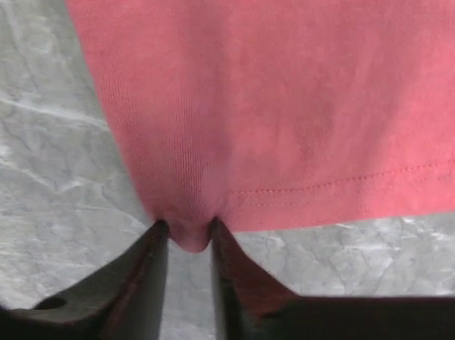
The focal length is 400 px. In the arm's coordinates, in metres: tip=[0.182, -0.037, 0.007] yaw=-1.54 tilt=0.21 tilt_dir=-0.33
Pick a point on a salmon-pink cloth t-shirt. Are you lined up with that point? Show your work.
Salmon-pink cloth t-shirt: pixel (289, 83)
Where the gripper would land: (187, 229)
Offset right in the image ≈ 0.032 m
Offset up in the image ≈ 0.057 m
Image right, in the arm's axes = (cos(yaw), sin(yaw)) = (cos(-1.54), sin(-1.54)) = (0.031, -1.000)
Image up, in the arm's axes = (-sin(yaw), cos(yaw)) = (1.000, 0.031)
Move = offset right × image right + offset up × image up = 0.032 × (0.031, -1.000) + 0.057 × (1.000, 0.031) = (0.058, -0.030) m
Target = tip + move = (0.182, -0.037) + (0.058, -0.030) = (0.240, -0.067) m
Length of the move = √(0.058² + (-0.030)²) = 0.065 m
Lined up (within 0.02 m)? 0.065 ≥ 0.02, so no
